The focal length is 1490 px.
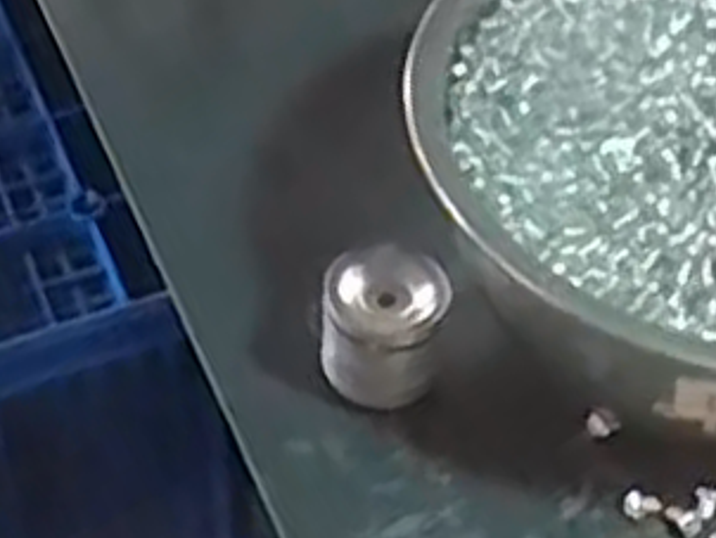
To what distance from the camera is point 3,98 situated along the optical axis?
0.791 metres

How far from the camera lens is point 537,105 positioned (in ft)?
1.458

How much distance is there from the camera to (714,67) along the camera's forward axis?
1.480 ft

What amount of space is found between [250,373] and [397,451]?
5.3cm

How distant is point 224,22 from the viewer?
56.9 cm

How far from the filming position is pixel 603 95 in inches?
17.64

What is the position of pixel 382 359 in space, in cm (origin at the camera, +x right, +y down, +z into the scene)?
(0.7, 2.5, 42.3)

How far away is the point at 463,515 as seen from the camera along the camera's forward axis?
42.3 cm

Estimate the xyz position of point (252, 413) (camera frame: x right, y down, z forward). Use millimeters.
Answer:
(-31, 43, 444)

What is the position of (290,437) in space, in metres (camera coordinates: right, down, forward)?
(-0.020, 0.049, 0.435)

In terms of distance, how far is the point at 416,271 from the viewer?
430mm

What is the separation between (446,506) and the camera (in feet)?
1.386

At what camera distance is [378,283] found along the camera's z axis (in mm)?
432
